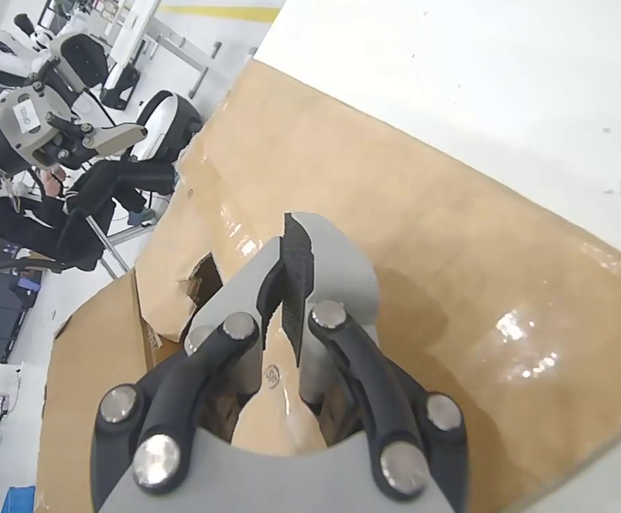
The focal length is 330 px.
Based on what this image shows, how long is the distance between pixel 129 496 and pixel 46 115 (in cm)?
34.5

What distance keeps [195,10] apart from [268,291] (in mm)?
4080

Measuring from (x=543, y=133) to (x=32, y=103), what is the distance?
1.445 ft

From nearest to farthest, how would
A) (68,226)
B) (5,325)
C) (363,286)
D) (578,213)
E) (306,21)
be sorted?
(363,286), (578,213), (306,21), (68,226), (5,325)

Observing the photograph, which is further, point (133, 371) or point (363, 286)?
point (133, 371)

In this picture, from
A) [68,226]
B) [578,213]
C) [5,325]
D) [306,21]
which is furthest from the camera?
[5,325]

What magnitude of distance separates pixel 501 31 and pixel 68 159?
42.0 centimetres

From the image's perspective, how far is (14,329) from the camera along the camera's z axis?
4311 millimetres

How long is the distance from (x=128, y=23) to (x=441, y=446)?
268.4 centimetres

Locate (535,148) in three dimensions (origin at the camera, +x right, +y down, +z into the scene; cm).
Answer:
(17.2, -8.2, 24.8)

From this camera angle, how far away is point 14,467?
336.2 centimetres

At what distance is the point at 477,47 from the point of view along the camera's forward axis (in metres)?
0.30

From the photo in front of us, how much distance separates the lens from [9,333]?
425.8cm

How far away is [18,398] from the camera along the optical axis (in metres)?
3.91

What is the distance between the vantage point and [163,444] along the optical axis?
0.185ft

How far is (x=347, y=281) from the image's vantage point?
0.10 m

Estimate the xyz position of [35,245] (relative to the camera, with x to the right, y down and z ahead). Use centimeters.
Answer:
(-146.1, -5.2, 160.3)

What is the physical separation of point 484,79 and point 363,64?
0.17 m

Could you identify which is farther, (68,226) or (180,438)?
(68,226)

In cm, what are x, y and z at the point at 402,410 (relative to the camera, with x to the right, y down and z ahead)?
(1.8, 3.1, 6.7)

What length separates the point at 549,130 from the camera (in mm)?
243

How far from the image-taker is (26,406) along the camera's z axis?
3.60 m

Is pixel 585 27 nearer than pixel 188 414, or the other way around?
pixel 188 414
